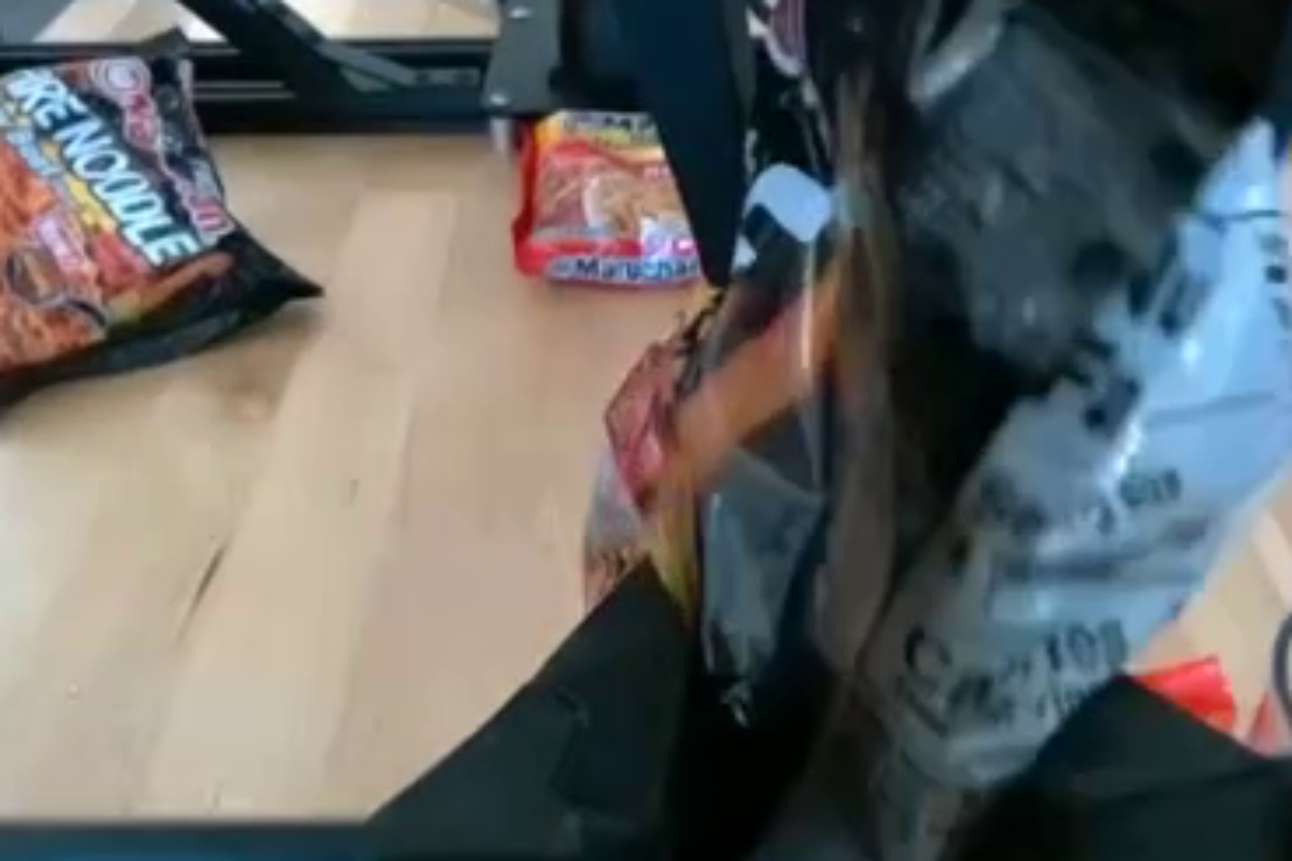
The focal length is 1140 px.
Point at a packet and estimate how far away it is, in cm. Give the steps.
Pixel: (110, 271)
Edge pixels: (42, 67), (155, 361)
Span in pixels = √((155 - 42)² + (361 - 67)²) = 315 px
Physical span ≈ 12.4 cm
Distance from the camera = focal length × physical span / span in pixels = 1140 × 12.4 / 315 = 44.9 cm
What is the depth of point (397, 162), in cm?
54.5
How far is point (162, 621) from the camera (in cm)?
33.0
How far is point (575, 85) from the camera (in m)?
0.543
